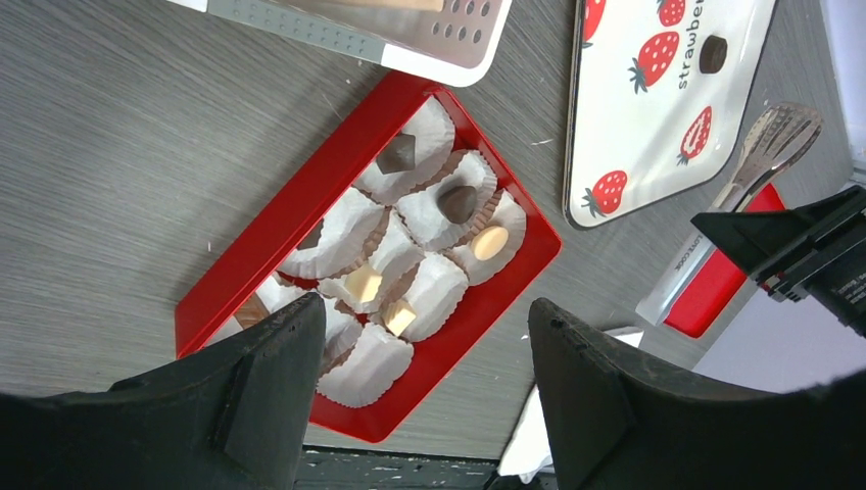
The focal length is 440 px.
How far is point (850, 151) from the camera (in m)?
0.726
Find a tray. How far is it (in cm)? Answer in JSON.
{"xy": [657, 111], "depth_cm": 45.3}
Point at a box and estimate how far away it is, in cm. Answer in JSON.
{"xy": [326, 176], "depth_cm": 28.2}
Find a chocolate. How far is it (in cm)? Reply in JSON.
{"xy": [455, 203], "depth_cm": 36.4}
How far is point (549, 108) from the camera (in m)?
0.390
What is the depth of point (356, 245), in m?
0.338
